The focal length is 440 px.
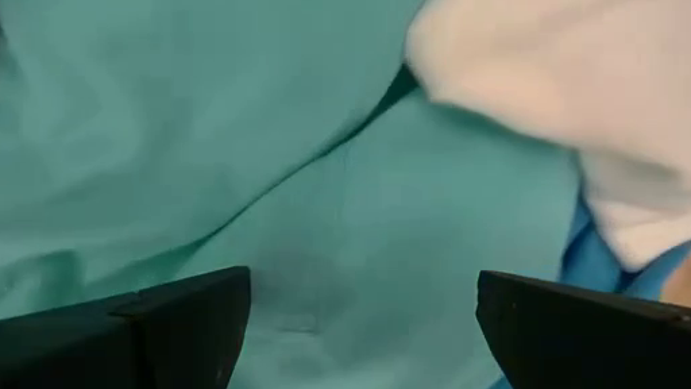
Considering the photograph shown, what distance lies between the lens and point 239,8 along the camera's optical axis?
120mm

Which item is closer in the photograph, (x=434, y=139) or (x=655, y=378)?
(x=655, y=378)

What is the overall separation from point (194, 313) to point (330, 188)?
64 millimetres

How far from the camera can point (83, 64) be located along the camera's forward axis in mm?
122

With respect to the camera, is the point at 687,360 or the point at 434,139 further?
the point at 434,139

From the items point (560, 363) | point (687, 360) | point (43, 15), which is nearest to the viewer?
point (687, 360)

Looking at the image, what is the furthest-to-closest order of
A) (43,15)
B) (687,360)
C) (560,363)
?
1. (43,15)
2. (560,363)
3. (687,360)

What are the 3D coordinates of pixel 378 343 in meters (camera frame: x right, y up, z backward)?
(0.011, -0.048, -0.140)

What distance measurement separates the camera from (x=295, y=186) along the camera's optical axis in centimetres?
13.3

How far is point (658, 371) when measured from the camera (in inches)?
2.54

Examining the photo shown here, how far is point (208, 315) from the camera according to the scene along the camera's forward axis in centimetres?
8.3

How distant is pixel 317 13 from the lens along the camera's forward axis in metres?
0.120

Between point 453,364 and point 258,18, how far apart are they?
0.122 metres

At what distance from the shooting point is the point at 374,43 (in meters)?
0.120

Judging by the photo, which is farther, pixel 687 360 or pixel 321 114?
pixel 321 114

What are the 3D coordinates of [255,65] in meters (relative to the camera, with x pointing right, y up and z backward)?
(-0.025, 0.036, -0.123)

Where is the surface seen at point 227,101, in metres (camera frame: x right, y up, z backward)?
(-0.035, 0.027, -0.126)

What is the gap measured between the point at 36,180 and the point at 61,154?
1.0cm

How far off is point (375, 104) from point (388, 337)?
73 mm

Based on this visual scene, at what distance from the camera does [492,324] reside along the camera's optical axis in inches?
4.14

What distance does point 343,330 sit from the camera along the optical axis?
5.47 inches

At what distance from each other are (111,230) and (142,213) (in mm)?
11

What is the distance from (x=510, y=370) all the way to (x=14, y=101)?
15.2 cm
